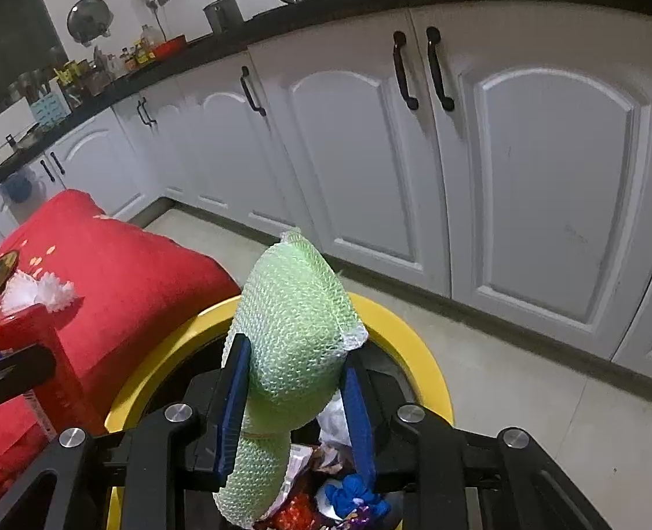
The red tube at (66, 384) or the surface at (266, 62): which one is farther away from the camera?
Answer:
the surface at (266, 62)
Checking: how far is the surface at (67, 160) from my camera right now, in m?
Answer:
approx. 1.330 meters
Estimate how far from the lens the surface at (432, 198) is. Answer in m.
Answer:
approx. 0.616 meters
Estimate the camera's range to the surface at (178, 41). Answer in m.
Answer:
approx. 1.005 meters
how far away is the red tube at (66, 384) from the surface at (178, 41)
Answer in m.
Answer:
approx. 1.280 meters
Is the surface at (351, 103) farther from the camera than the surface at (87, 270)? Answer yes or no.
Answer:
yes
